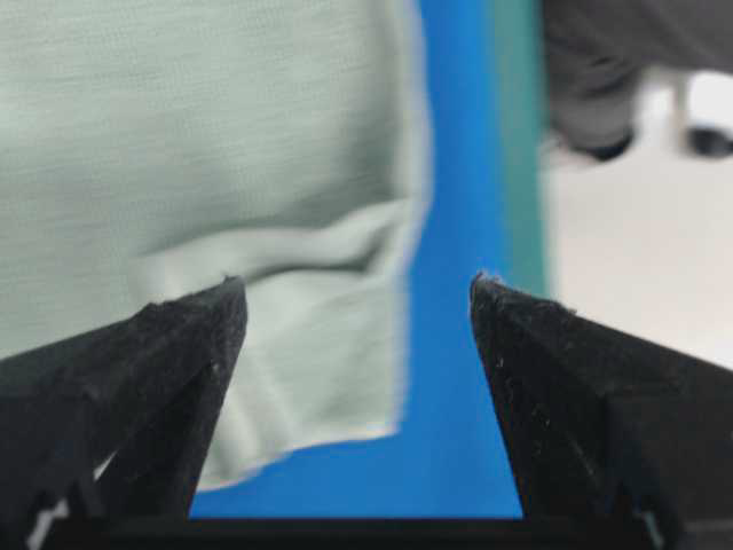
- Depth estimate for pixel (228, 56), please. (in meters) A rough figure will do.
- 0.22 m
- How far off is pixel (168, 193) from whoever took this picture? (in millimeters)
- 224 mm
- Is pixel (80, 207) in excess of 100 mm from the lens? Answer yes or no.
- yes
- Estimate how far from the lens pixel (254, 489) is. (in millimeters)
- 253 mm
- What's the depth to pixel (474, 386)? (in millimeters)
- 268 mm
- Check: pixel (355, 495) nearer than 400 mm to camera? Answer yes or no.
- yes
